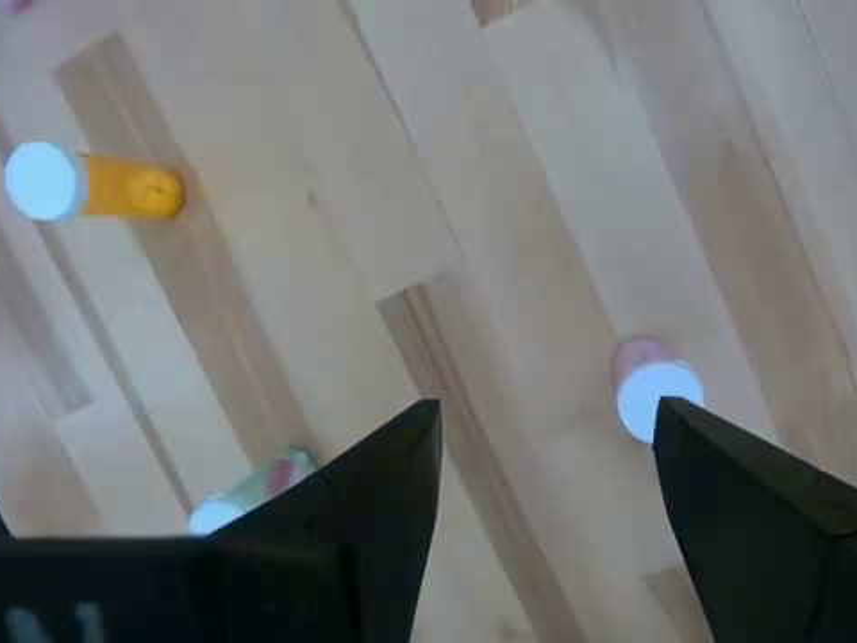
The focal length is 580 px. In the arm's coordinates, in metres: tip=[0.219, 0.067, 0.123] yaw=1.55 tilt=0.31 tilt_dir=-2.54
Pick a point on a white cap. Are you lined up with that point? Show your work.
White cap: at (47, 177)
Going straight down, the gripper lands at: (580, 336)
Gap right in the picture ≈ -0.177 m
Gap up in the picture ≈ 0.059 m
Picture right, in the arm's axes = (cos(yaw), sin(yaw)) = (cos(1.55), sin(1.55)) = (0.021, 1.000)
Picture up, in the arm's axes = (-sin(yaw), cos(yaw)) = (-1.000, 0.021)
Move = gap right · picture right + gap up · picture up = -0.177 · (0.021, 1.000) + 0.059 · (-1.000, 0.021) = (-0.063, -0.176) m
Target = tip + move = (0.219, 0.067) + (-0.063, -0.176) = (0.156, -0.109) m
Distance to move = √((-0.063)² + (-0.176)²) = 0.187 m
Lined up (within 0.02 m)? 0.187 ≥ 0.02, so no
